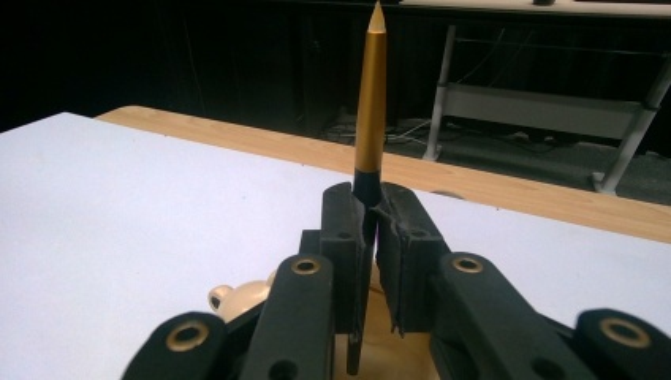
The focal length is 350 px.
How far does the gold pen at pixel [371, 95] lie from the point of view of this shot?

7.8 centimetres.

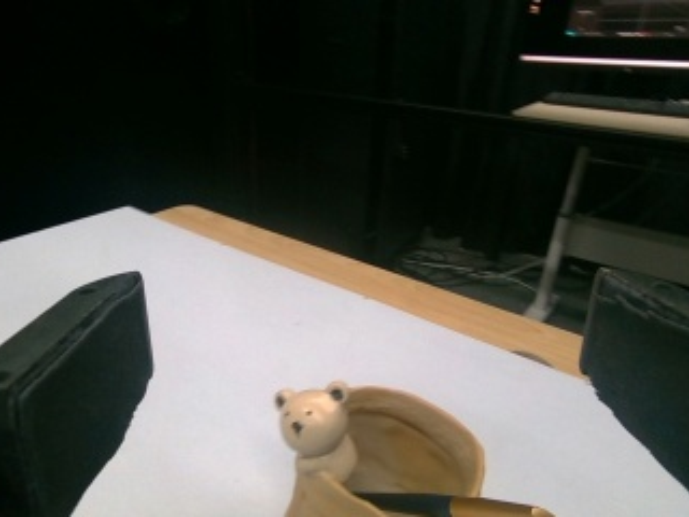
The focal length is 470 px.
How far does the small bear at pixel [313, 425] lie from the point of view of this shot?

18.0 centimetres.

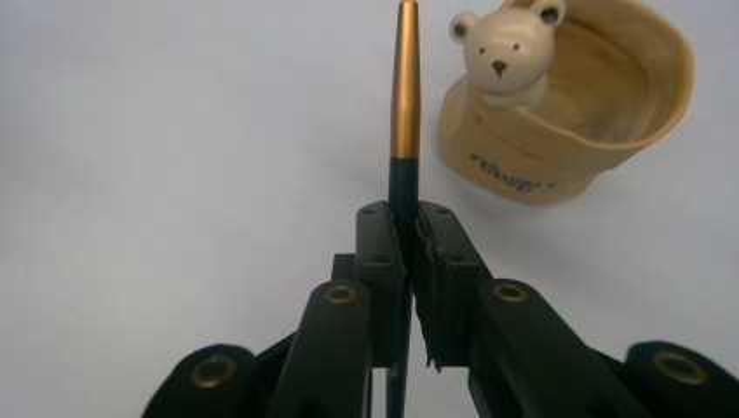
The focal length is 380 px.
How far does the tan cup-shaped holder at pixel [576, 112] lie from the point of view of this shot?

20.0 centimetres.

